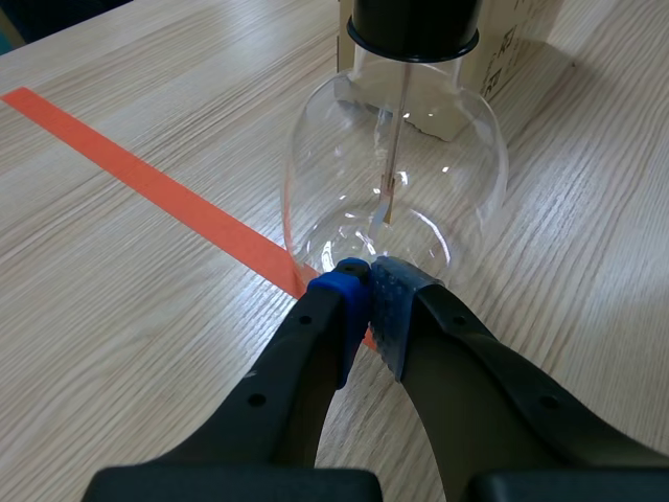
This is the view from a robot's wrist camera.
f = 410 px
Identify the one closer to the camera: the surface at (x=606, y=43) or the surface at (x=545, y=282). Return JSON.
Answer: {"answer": "surface at (x=545, y=282)"}
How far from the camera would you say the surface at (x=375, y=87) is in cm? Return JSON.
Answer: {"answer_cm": 12.9}
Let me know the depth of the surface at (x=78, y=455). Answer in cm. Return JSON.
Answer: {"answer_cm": 15.9}
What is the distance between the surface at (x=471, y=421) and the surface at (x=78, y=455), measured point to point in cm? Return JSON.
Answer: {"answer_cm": 15.7}
